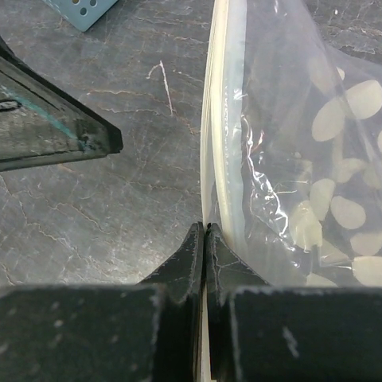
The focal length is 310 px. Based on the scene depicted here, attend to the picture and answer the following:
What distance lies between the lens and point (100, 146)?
5.07 inches

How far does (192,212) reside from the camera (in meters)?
0.28

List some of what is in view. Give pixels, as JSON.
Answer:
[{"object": "pale zipper", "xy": [210, 144]}]

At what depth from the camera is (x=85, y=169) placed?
321mm

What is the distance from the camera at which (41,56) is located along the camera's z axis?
0.37 metres

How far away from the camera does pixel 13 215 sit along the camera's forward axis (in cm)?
32.6

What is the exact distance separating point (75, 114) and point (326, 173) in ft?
0.72

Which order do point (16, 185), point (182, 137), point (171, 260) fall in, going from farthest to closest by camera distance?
point (16, 185) → point (182, 137) → point (171, 260)

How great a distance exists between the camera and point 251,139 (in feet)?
0.95

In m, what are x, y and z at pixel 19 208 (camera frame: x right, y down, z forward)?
(-0.175, 0.018, 0.327)

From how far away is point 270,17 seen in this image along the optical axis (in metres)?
0.32

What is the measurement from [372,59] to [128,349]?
13.40 inches

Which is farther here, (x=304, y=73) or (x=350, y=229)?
(x=304, y=73)

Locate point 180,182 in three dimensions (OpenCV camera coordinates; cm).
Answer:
(-0.9, -0.9, 29.5)

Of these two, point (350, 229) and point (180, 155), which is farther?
point (180, 155)

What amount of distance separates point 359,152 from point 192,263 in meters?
0.23

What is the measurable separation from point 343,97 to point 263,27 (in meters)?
0.11

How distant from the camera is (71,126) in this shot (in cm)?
12.4
